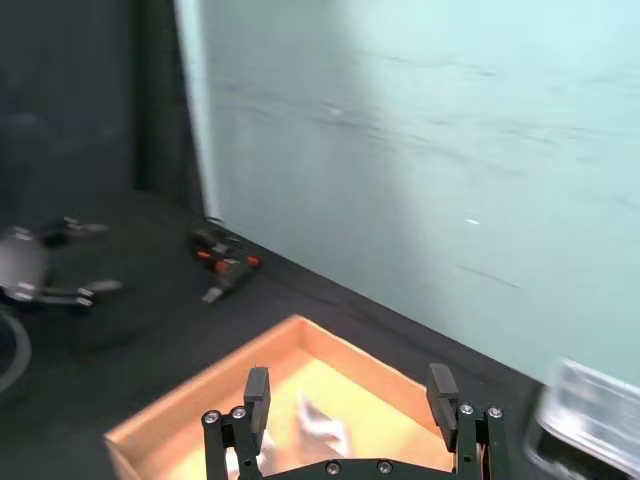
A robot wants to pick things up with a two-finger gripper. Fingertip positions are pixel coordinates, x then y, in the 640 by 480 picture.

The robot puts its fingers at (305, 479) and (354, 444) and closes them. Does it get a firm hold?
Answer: No

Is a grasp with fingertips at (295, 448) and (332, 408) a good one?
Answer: Yes

